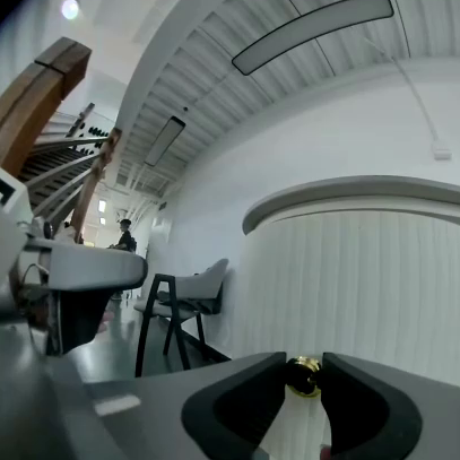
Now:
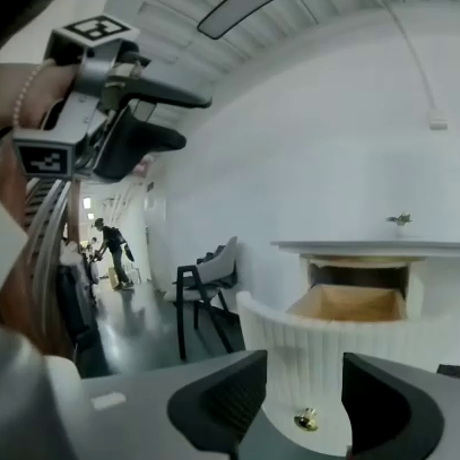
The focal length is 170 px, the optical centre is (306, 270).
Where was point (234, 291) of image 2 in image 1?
[216, 320]
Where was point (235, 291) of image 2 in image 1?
[218, 320]
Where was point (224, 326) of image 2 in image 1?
[194, 358]
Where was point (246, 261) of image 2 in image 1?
[233, 290]
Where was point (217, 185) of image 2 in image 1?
[222, 210]
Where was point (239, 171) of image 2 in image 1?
[245, 198]
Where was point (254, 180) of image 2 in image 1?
hidden
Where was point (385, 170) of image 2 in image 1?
hidden
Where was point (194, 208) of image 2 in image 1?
[196, 230]
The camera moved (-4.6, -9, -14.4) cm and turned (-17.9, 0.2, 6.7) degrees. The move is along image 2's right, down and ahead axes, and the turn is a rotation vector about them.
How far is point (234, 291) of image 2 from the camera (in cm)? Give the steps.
Match in image 1: (216, 320)
Lens distortion: too large to triangulate
Estimated depth ≈ 135.8 cm
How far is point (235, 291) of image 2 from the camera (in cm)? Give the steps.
Match in image 1: (218, 320)
Lens distortion: too large to triangulate
Estimated depth ≈ 135.0 cm
